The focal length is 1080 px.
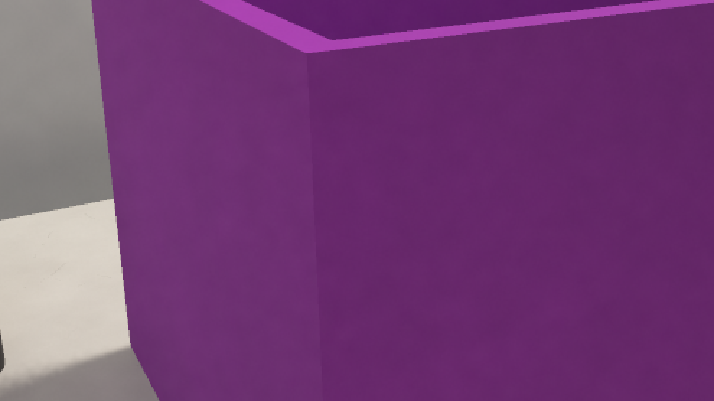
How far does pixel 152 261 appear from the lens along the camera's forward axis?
1.638ft

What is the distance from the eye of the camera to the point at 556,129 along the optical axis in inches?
11.94

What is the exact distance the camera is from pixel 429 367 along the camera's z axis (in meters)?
0.310

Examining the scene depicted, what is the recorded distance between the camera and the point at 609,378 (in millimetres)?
340

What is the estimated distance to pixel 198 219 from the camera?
401 mm

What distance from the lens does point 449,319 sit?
308 millimetres

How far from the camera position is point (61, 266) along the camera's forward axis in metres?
0.711

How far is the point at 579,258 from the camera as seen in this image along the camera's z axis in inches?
12.62
